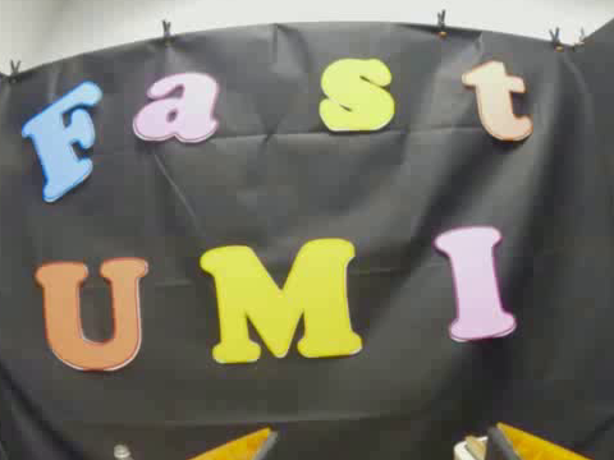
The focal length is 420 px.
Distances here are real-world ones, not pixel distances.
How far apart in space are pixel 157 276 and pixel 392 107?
81.2 centimetres

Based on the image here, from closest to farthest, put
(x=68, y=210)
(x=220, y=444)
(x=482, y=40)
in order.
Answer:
1. (x=220, y=444)
2. (x=68, y=210)
3. (x=482, y=40)

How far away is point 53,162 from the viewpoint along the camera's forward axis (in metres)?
1.051

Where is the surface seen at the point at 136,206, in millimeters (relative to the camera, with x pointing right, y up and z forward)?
(-460, 81, 1035)

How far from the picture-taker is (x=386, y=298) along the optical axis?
97.3 centimetres

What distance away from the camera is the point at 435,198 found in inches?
40.23

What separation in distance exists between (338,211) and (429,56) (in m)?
0.656

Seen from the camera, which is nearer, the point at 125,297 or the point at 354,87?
the point at 125,297

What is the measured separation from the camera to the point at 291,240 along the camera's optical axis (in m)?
1.018

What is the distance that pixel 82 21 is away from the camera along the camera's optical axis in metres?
1.401

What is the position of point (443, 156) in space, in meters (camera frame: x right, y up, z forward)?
(0.359, 0.232, 1.049)

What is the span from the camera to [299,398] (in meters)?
0.917

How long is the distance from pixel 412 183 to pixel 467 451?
2.437 feet

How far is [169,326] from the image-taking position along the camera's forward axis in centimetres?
96.5

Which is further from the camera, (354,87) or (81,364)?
(354,87)

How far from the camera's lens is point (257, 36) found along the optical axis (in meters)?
1.172

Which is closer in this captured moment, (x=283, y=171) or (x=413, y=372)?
(x=413, y=372)

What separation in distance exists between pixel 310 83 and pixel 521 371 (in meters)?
1.075

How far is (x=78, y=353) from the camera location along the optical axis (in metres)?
0.939

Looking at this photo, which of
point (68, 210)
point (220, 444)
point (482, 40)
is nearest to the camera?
point (220, 444)

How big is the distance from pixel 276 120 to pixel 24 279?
889 millimetres

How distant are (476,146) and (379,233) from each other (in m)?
0.405

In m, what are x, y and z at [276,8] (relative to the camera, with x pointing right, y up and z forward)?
(-0.144, 0.918, 1.290)
